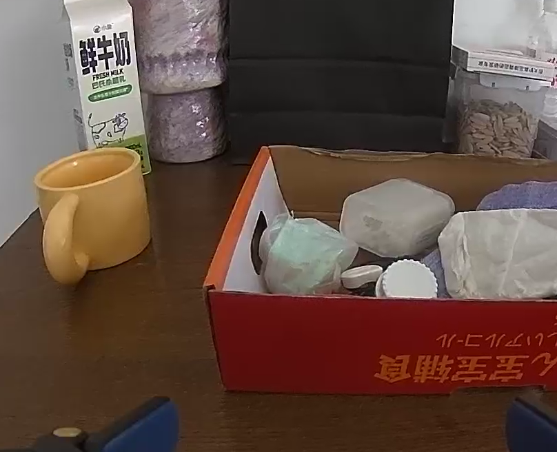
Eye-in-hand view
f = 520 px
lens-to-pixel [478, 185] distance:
0.440 m
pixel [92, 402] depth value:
0.281 m
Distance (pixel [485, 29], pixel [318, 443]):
0.605 m
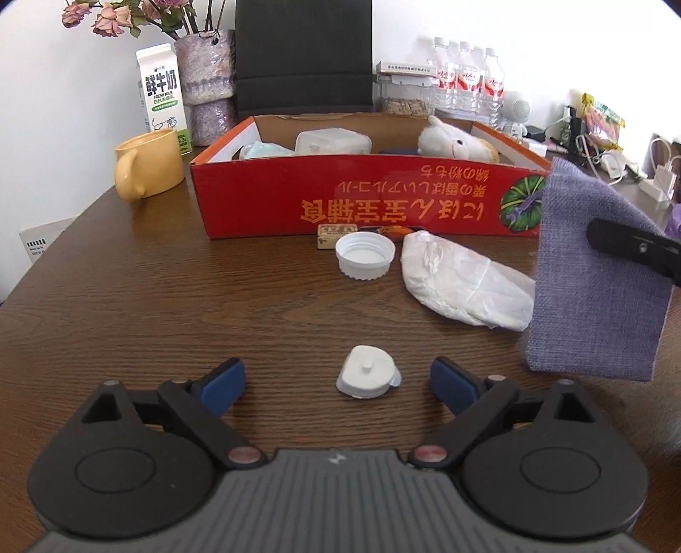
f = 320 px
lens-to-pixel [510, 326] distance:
0.174 m
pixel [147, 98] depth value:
0.417 m
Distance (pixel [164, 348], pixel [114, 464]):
0.139 m
